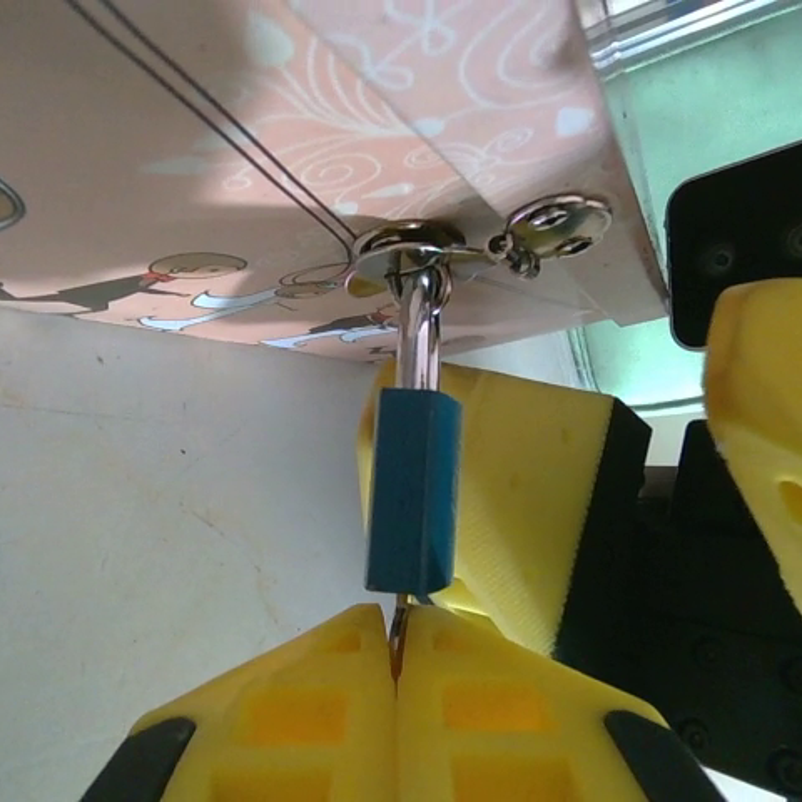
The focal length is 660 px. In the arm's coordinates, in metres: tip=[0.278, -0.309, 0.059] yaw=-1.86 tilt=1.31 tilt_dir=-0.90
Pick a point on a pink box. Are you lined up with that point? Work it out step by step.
Pink box: at (104, 134)
Going straight down, the gripper lands at: (166, 658)
Offset right in the image: about -0.065 m
Offset up in the image: about 0.034 m
Image right, in the arm's axes = (cos(yaw), sin(yaw)) = (cos(-1.86), sin(-1.86)) = (-0.285, -0.958)
Image up, in the arm's axes = (-sin(yaw), cos(yaw)) = (0.958, -0.285)
Move = offset right * image right + offset up * image up = -0.065 * (-0.285, -0.958) + 0.034 * (0.958, -0.285) = (0.051, 0.053) m
Target = tip + move = (0.278, -0.309) + (0.051, 0.053) = (0.329, -0.256) m
Distance to move = sqrt(0.051^2 + 0.053^2) = 0.074 m
Lined up (within 0.02 m)? 0.074 >= 0.02, so no
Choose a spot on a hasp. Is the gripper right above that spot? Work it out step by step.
Hasp: at (413, 251)
Going straight down, the gripper lands at: (166, 658)
Offset right in the image: about -0.023 m (measured in the arm's xy plane; from this camera angle, the point appears right of the landing spot)
Offset up in the image: about 0.049 m
Image right, in the arm's axes = (cos(yaw), sin(yaw)) = (cos(-1.86), sin(-1.86)) = (-0.285, -0.958)
Image up, in the arm's axes = (-sin(yaw), cos(yaw)) = (0.958, -0.285)
Move = offset right * image right + offset up * image up = -0.023 * (-0.285, -0.958) + 0.049 * (0.958, -0.285) = (0.053, 0.008) m
Target = tip + move = (0.278, -0.309) + (0.053, 0.008) = (0.331, -0.301) m
Distance to move = sqrt(0.053^2 + 0.008^2) = 0.054 m
Lined up (within 0.02 m)? 0.054 >= 0.02, so no
